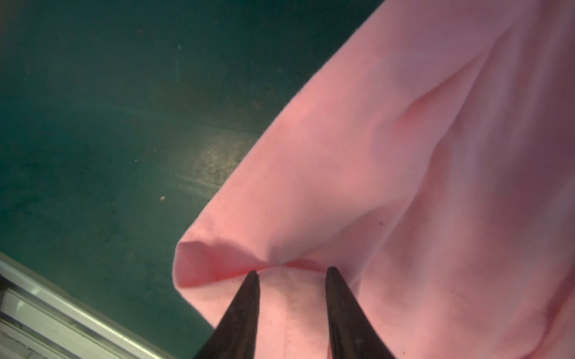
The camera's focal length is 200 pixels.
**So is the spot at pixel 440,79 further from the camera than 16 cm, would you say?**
Nope

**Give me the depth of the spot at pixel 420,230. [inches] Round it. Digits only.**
4

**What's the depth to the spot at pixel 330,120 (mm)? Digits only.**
85

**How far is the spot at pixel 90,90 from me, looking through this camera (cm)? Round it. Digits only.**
10

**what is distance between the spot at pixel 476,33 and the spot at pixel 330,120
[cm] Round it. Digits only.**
6

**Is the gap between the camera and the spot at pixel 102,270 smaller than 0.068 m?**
Nope

